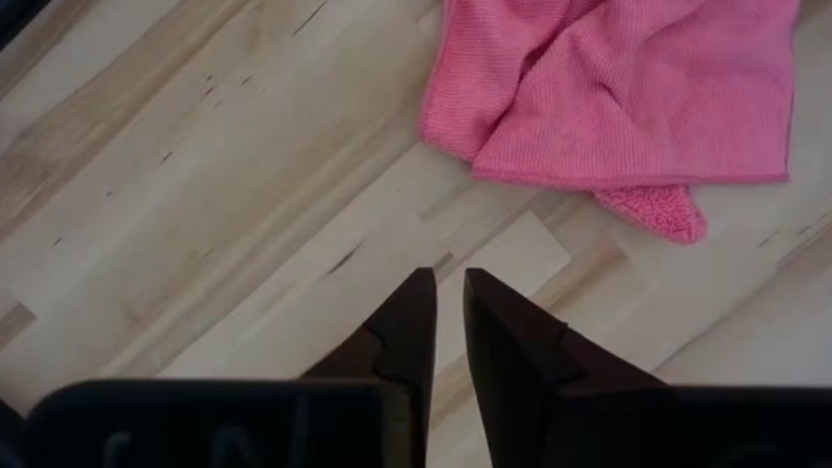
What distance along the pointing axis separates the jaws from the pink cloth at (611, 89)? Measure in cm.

14.4 cm

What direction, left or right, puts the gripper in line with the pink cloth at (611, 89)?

right

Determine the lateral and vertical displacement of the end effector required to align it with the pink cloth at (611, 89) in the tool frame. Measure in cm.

9.0 cm to the right, then 3.5 cm up

